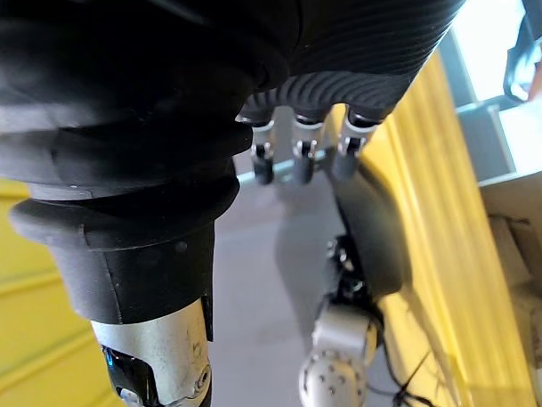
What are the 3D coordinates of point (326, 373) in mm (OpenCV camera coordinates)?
(67, 206, 320)

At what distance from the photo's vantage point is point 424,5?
65 millimetres

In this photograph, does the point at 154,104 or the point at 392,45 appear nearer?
the point at 154,104

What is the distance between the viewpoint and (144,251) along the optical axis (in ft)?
0.210

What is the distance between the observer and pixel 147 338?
0.247ft

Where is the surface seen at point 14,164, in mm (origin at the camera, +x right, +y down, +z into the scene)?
(-48, -7, 50)

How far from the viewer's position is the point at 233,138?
6.6 cm

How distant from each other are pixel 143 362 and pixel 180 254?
0.038m

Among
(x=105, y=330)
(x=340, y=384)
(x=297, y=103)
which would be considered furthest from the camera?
(x=340, y=384)

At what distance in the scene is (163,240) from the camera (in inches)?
2.47

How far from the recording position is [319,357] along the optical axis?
1.115 feet

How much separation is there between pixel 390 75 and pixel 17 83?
9.3 centimetres

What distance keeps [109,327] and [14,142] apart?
5.1cm

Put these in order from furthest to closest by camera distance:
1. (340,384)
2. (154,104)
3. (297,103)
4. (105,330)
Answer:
(340,384), (297,103), (105,330), (154,104)

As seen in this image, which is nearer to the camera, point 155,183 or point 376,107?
point 155,183

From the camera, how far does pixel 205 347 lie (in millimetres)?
90

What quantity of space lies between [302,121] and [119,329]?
12.8cm

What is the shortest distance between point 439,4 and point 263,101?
0.055m

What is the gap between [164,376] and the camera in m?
0.080

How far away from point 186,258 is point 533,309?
1.739ft

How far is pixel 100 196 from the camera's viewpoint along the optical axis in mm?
57

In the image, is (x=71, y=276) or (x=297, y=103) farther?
(x=297, y=103)

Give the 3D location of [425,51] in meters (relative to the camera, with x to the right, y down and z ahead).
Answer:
(0.046, -0.045, 0.082)
